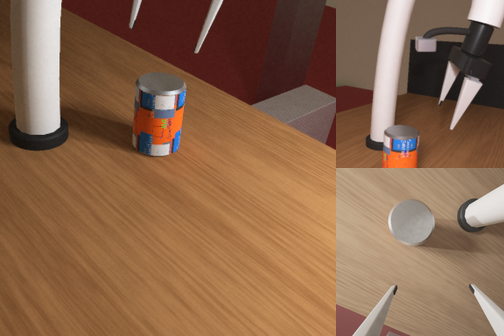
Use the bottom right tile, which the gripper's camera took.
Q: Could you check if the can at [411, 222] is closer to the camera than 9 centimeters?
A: no
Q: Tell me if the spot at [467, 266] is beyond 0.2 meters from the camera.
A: yes
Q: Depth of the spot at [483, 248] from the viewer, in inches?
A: approx. 12.0 inches
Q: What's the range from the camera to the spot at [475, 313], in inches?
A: approx. 12.6 inches
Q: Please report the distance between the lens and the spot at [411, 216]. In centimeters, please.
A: approx. 16.1 centimeters
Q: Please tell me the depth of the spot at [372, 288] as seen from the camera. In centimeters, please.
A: approx. 27.0 centimeters
